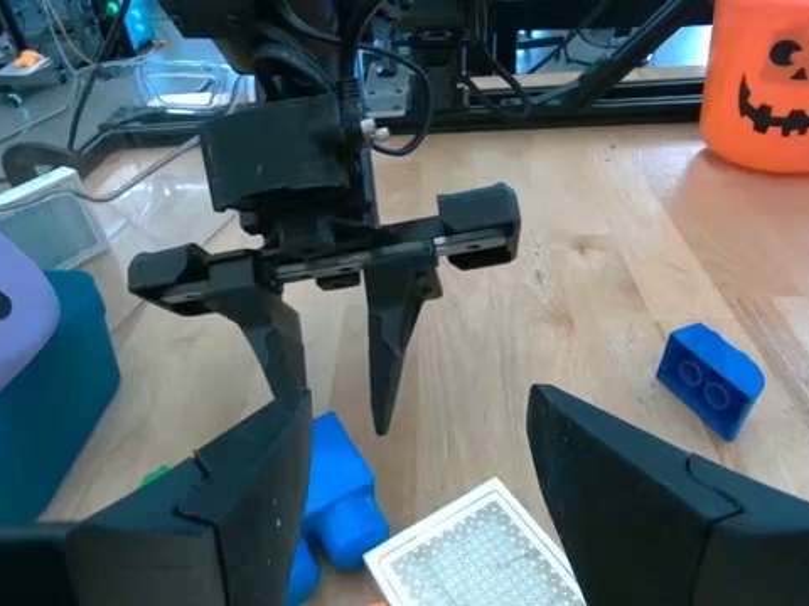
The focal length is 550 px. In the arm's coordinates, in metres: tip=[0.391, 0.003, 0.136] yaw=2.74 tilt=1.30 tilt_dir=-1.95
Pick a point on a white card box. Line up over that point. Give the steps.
White card box: pixel (472, 547)
Where the gripper would land: below the image
Error right in the image ≈ 0.022 m
Error up in the image ≈ 0.036 m
Image right, in the arm's axes = (cos(yaw), sin(yaw)) = (cos(2.74), sin(2.74)) = (-0.920, 0.391)
Image up, in the arm's axes = (-sin(yaw), cos(yaw)) = (-0.391, -0.920)
Move = error right * image right + error up * image up = 0.022 * (-0.920, 0.391) + 0.036 * (-0.391, -0.920) = (-0.034, -0.025) m
Target = tip + move = (0.391, 0.003) + (-0.034, -0.025) = (0.357, -0.022) m
Distance to move = sqrt((-0.034)^2 + (-0.025)^2) = 0.042 m
Already lined up (within 0.02 m)? 0.042 >= 0.02, so no
